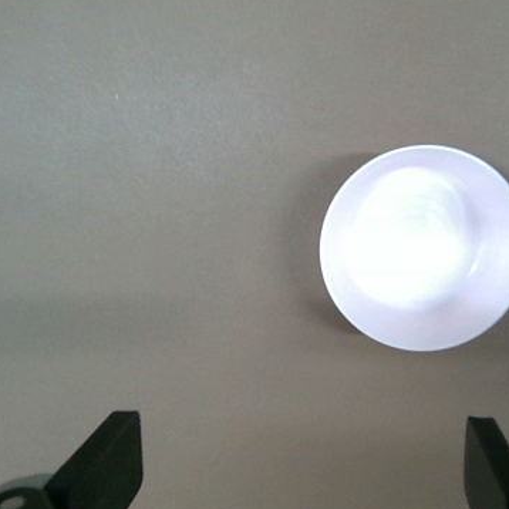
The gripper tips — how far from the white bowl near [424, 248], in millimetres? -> 211 mm.
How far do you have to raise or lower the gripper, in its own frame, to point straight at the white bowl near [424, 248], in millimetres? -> 39 mm up.
